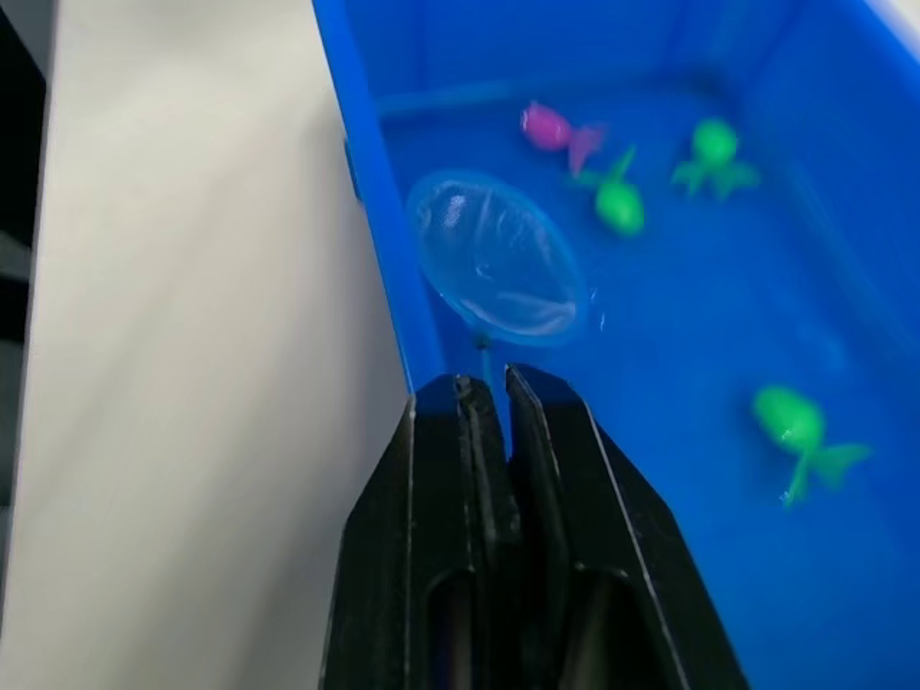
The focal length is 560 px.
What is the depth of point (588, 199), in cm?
23.5
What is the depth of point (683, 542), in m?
0.061
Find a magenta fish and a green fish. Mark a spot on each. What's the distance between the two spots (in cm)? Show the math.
Magenta fish: at (548, 130), depth ≈ 23.9 cm
Green fish: at (787, 416), depth ≈ 18.7 cm
Difference across the image ≈ 13.6 cm
Depth difference = 23.9 - 18.7 = 5.2 cm
Total distance = √(difference across the image² + depth difference²) = √(13.6² + 5.2²) = 14.6 cm
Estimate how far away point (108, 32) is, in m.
0.303
